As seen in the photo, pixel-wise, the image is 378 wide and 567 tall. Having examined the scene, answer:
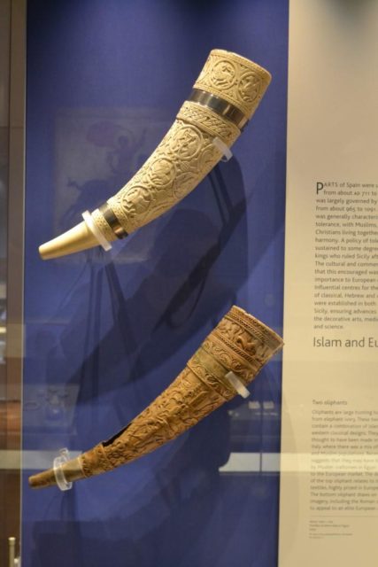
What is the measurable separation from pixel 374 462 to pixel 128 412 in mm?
1018

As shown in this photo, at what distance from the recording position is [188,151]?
2.64 metres

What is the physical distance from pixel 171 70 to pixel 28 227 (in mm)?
844

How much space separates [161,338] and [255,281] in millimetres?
441

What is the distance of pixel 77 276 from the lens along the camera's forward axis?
2912mm

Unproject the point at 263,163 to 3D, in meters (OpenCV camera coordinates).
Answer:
(0.30, -0.48, 2.92)

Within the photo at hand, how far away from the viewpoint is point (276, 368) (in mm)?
2918

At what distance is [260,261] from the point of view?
9.59 feet

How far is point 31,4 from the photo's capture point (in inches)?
114

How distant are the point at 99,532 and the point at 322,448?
97cm

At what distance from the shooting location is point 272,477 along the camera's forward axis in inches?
116

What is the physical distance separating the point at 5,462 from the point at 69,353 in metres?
0.49

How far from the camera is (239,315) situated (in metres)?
2.62

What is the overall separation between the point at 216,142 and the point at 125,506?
1.50 metres

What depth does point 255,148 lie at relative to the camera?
2.92 metres

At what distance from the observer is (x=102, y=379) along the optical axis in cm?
292

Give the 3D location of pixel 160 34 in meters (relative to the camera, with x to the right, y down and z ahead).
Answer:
(-0.11, -0.99, 2.90)

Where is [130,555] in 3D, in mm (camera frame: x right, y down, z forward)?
(-237, 1103, 2963)
